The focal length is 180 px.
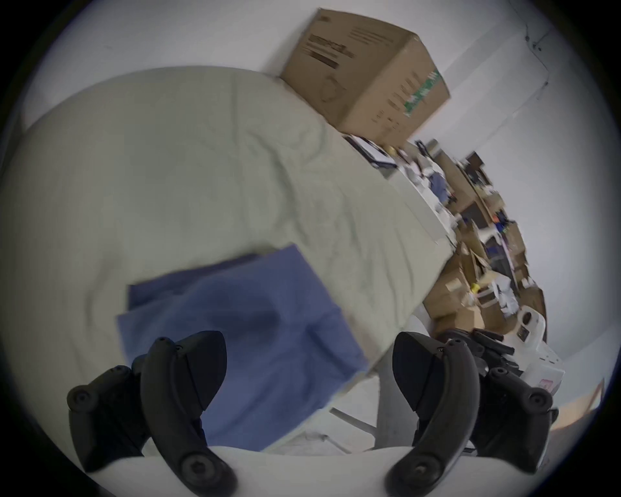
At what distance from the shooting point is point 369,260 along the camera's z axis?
33.1 centimetres

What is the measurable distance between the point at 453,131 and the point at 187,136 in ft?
9.54

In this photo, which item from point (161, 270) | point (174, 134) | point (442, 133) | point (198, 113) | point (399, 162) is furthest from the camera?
point (442, 133)

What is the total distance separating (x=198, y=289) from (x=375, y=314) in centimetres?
26.0

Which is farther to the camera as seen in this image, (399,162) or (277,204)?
(399,162)

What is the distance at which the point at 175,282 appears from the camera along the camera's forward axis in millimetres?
160

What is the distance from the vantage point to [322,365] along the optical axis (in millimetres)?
199

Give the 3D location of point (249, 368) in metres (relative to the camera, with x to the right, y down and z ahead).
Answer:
(-0.063, 0.124, 0.158)

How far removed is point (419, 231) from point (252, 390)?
0.59m

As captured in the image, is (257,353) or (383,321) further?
(383,321)

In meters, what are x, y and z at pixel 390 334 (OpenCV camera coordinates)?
(0.139, 0.148, 0.280)

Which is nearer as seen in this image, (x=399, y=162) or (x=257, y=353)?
(x=257, y=353)

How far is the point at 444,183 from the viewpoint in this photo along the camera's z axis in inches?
32.02

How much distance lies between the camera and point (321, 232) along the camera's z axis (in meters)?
0.30

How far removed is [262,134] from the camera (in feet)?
1.15

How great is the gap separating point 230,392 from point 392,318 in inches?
11.00

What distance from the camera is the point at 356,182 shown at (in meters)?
0.45

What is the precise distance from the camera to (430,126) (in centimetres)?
169.1

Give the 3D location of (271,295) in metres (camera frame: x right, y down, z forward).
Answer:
(-0.044, 0.052, 0.197)

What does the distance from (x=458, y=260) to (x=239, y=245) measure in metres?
1.33

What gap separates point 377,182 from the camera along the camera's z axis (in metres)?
0.52

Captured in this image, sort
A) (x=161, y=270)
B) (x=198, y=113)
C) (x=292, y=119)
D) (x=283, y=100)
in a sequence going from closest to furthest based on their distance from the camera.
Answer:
(x=161, y=270)
(x=198, y=113)
(x=292, y=119)
(x=283, y=100)

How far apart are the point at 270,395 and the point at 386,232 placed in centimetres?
39.0
